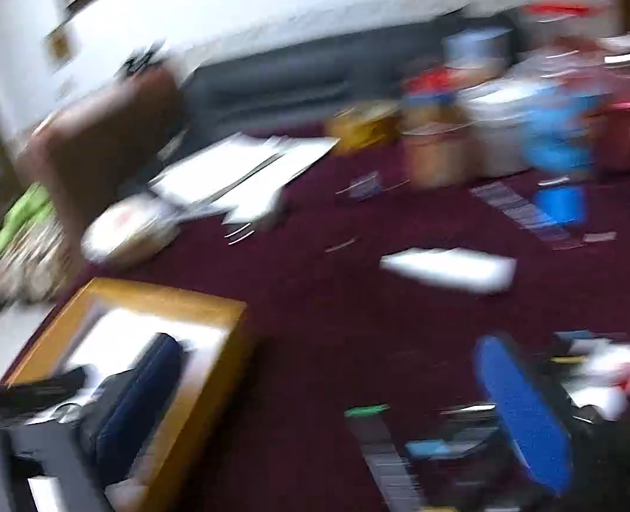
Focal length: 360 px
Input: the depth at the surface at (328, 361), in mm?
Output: About 280 mm
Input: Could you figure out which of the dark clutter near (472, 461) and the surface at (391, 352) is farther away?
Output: The surface at (391, 352)
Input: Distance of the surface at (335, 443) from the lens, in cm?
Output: About 22.4 cm
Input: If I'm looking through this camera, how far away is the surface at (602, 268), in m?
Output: About 0.265 m
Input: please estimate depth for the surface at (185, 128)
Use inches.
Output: About 65.4 in
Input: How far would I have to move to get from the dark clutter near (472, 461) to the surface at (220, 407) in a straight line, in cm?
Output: About 18.6 cm
